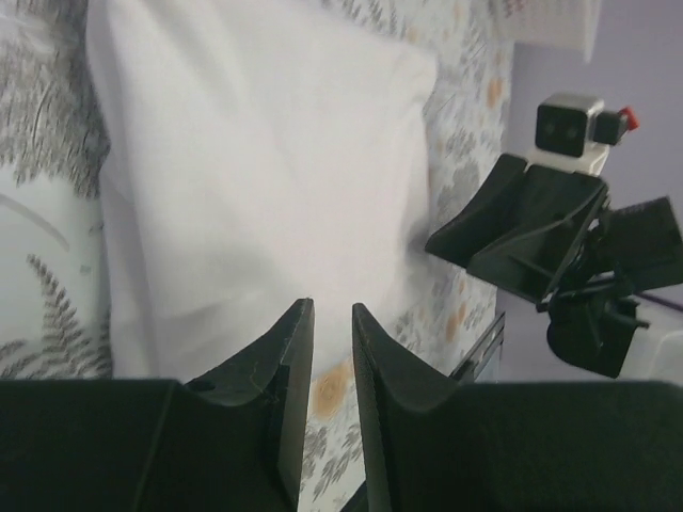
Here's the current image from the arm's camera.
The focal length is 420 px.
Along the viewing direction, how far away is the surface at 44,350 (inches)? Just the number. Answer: 5.3
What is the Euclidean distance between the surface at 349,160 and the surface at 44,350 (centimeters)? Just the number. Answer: 16.5
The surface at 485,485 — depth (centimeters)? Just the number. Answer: 2.9
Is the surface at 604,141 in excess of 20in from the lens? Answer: No.
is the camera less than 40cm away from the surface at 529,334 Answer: No.
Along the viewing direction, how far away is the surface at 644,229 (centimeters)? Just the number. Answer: 33.2
